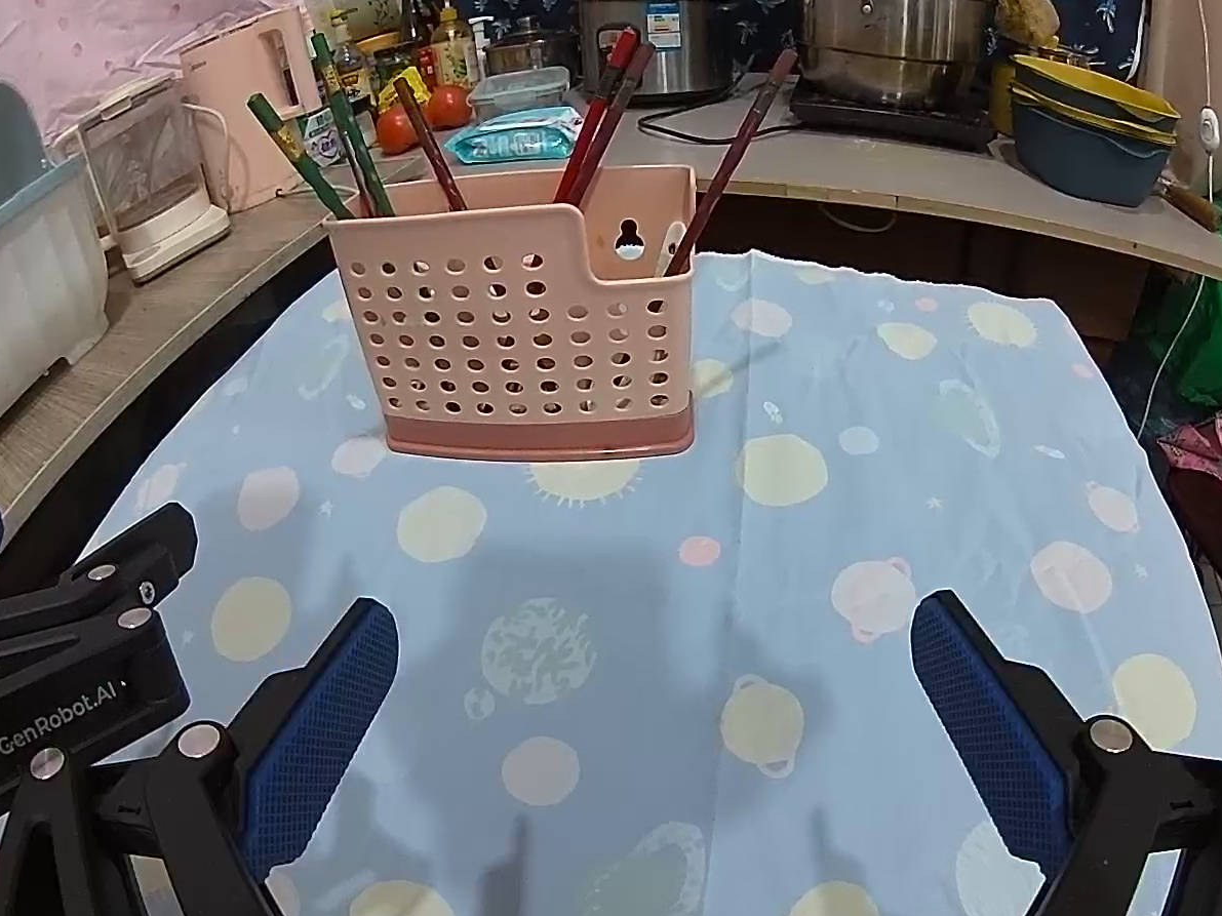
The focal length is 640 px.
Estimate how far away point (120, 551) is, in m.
0.104
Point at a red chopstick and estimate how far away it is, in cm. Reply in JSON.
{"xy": [786, 58], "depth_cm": 27.8}
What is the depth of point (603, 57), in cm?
83.6
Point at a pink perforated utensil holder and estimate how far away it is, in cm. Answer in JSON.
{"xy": [518, 327], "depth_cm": 30.5}
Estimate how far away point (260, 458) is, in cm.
35.5
